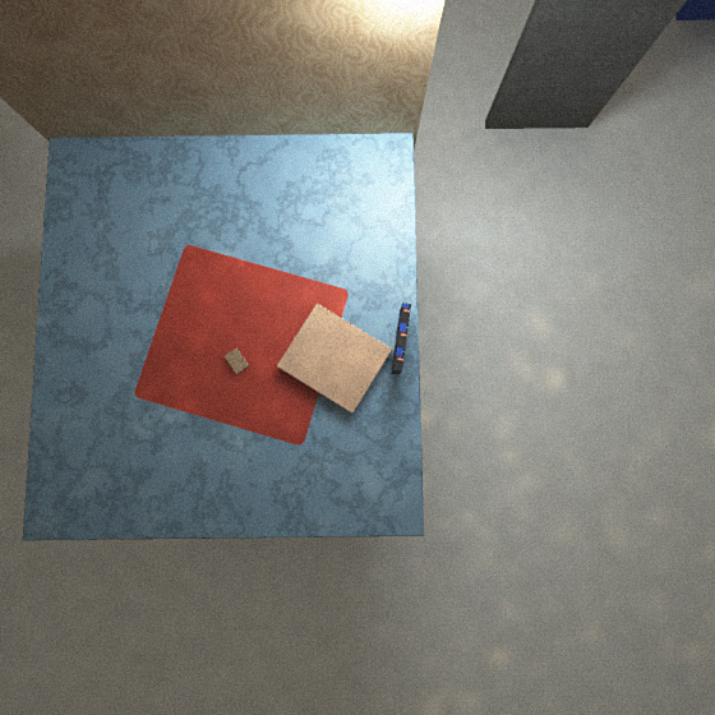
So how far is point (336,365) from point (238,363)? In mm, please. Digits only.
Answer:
225
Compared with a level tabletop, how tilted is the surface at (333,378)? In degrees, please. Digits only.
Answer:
0
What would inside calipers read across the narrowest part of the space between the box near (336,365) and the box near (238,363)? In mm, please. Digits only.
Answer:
66
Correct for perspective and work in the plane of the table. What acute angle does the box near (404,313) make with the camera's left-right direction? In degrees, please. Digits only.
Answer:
82
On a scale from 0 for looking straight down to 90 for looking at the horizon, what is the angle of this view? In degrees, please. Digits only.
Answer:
7
